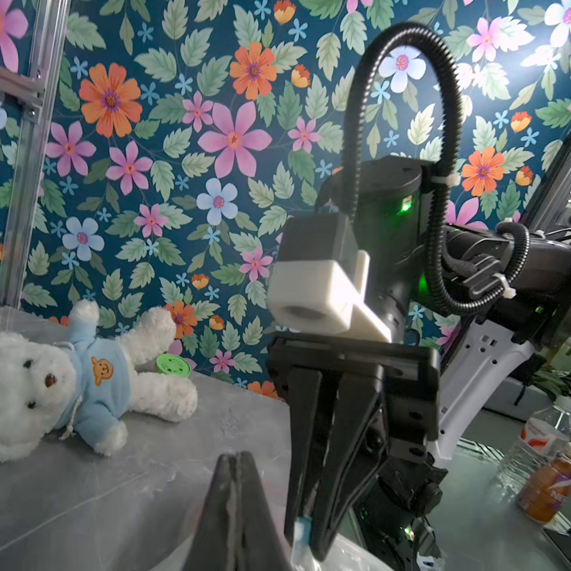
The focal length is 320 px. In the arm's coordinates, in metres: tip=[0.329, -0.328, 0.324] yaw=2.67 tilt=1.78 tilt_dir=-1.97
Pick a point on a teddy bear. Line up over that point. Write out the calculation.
Teddy bear: pixel (70, 385)
Where the gripper would land: below the image
Error right in the image ≈ -0.165 m
Error up in the image ≈ 0.290 m
Image right, in the arm's axes = (cos(yaw), sin(yaw)) = (cos(2.67), sin(2.67)) = (-0.891, 0.454)
Image up, in the arm's axes = (-sin(yaw), cos(yaw)) = (-0.454, -0.891)
Move = error right · image right + error up · image up = -0.165 · (-0.891, 0.454) + 0.290 · (-0.454, -0.891) = (0.015, -0.333) m
New position = tip + move = (0.329, -0.328) + (0.015, -0.333) = (0.344, -0.661) m
Distance to move = √(0.015² + (-0.333)²) = 0.333 m
Lined up before the move (within 0.02 m)? 0.333 ≥ 0.02, so no
